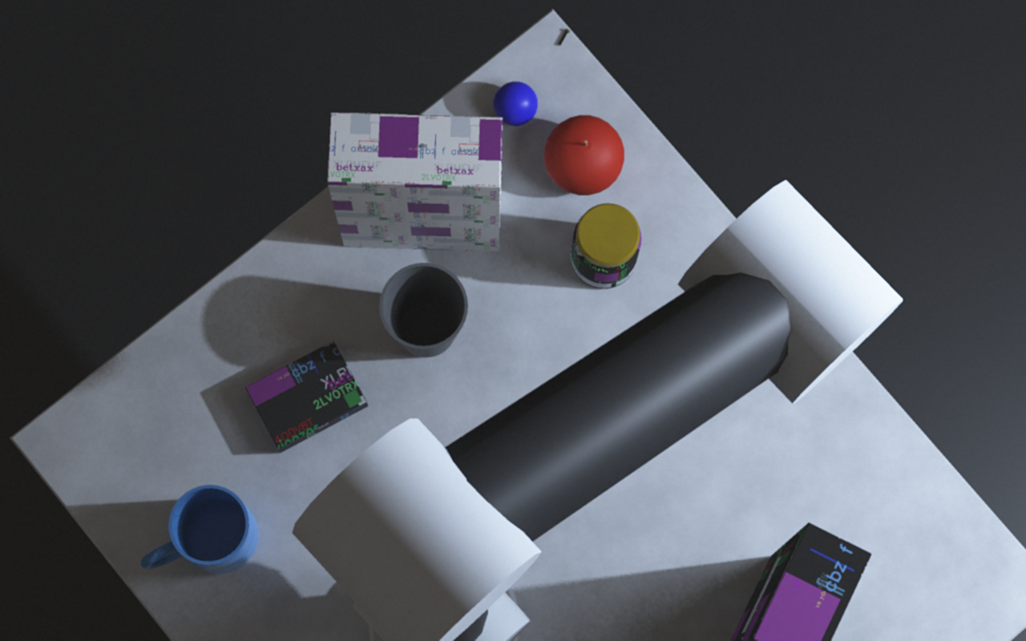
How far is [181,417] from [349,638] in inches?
10.31

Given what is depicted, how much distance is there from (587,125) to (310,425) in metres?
0.38

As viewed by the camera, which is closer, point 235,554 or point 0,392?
point 235,554

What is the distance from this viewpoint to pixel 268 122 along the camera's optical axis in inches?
118.67

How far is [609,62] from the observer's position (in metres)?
3.04

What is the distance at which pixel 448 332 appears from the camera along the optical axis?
2.19 meters

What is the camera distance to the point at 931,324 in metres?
2.97

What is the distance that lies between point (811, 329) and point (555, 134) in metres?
0.68

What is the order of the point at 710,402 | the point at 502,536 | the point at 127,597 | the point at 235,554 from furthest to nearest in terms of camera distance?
the point at 127,597 → the point at 235,554 → the point at 710,402 → the point at 502,536

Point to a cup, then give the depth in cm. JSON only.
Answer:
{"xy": [424, 308], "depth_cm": 219.5}

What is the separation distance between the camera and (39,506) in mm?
2909

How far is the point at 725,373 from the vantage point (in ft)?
4.97

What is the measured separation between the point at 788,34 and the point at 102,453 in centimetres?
125.5

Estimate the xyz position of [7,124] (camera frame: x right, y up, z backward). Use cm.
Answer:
(-65.6, 25.4, -301.0)

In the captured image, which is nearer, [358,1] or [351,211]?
[351,211]

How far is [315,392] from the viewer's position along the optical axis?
2154 mm

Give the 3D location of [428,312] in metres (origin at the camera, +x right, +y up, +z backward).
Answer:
(-0.080, 0.008, -2.194)

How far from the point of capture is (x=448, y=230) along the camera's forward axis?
7.002 ft
